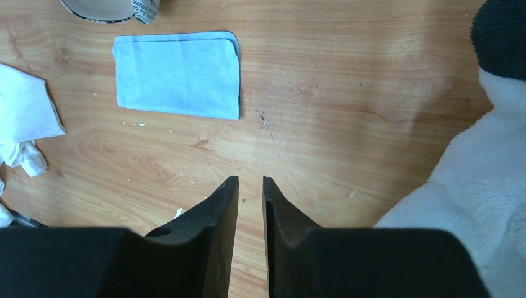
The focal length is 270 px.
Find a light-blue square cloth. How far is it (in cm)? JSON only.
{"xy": [176, 68], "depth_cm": 23.4}
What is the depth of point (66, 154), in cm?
35.1
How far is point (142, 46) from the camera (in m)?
0.242
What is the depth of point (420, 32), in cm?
15.5
